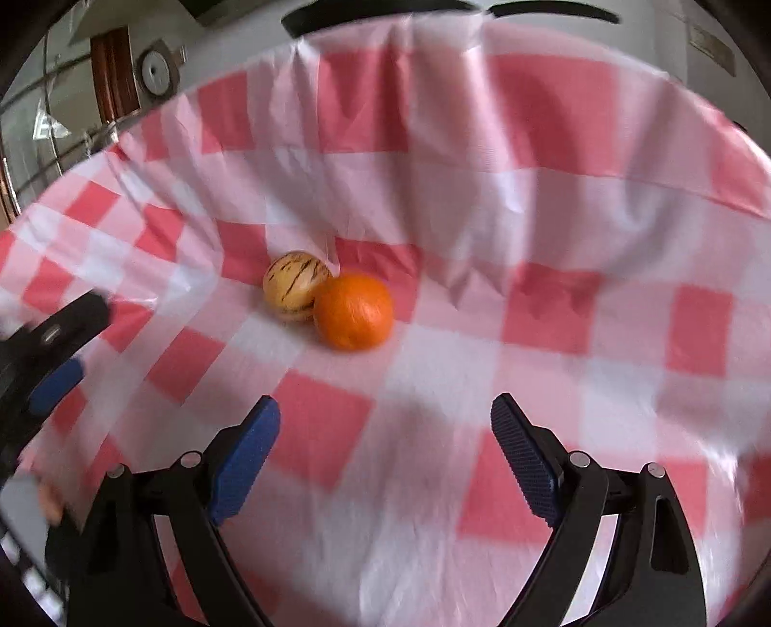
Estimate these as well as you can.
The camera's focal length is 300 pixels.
The real width of the orange seen at column 354, row 306 is roughly 4.2 centimeters.
The segment joining the orange seen at column 354, row 306 and the yellow fruit seen at column 293, row 279 has a length of 4.7 centimeters.
